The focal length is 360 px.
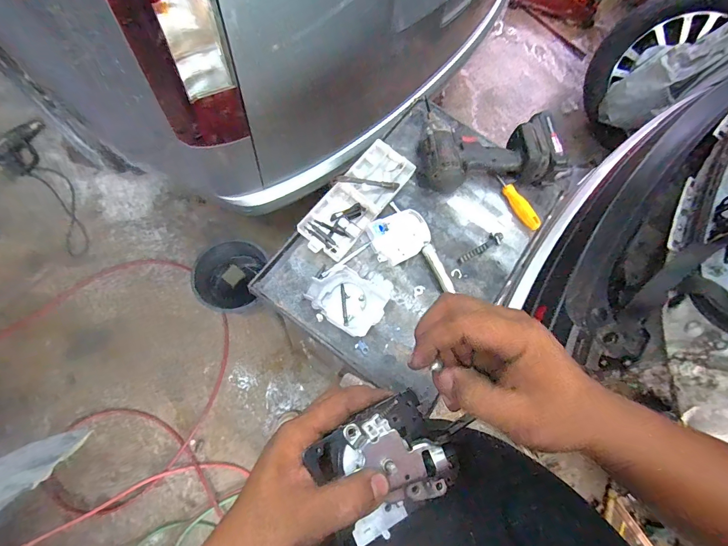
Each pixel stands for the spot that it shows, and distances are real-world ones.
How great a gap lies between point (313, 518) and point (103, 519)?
1293 millimetres

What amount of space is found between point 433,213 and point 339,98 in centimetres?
64.4

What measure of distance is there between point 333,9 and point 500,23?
4.815 ft

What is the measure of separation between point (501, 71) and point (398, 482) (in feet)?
6.885

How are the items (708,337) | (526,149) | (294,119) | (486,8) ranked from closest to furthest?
(526,149), (708,337), (294,119), (486,8)

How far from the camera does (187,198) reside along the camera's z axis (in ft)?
5.086

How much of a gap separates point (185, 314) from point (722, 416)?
150.4 centimetres

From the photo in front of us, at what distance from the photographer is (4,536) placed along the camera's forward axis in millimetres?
1032

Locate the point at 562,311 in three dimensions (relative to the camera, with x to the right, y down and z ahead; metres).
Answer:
(0.550, 0.106, 1.007)

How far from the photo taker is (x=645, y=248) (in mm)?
1080

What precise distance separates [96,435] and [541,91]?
2.361m

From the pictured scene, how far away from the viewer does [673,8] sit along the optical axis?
139.2 centimetres

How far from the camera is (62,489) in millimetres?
1149

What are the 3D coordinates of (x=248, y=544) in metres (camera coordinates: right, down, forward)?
(-0.074, 0.173, 0.232)

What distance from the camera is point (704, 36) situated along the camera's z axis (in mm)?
1262

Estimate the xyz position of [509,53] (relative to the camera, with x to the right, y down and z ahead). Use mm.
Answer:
(762, -1144, 1900)

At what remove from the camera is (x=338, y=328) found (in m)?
0.541

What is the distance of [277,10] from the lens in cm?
88.0

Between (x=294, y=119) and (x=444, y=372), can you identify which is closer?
(x=444, y=372)

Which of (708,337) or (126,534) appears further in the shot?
(126,534)

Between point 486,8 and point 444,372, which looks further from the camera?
point 486,8

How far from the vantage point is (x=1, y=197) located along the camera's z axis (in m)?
1.505

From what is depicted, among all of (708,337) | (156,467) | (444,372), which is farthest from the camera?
(156,467)
